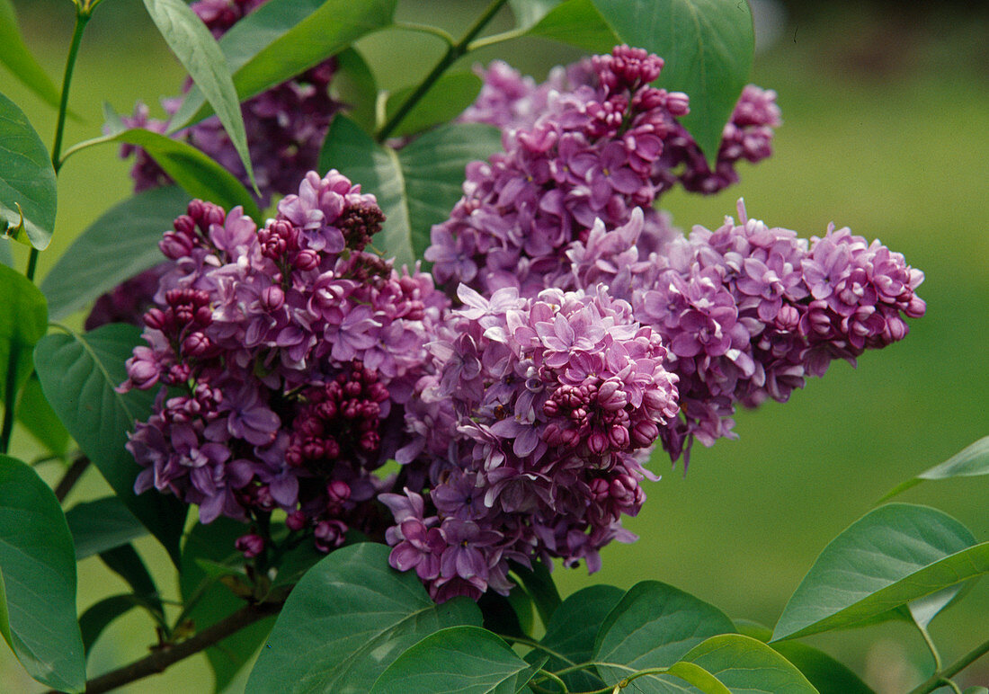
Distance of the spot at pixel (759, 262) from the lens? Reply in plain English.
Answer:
It's 46.5 centimeters away.
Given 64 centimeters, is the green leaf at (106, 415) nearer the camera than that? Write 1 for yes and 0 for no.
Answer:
1
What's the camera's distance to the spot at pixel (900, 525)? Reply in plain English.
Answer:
Its depth is about 46.0 centimeters.
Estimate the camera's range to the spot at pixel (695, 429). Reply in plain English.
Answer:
Somewhere near 47.7 centimeters.
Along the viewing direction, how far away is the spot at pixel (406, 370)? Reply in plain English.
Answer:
Roughly 48.7 centimeters.
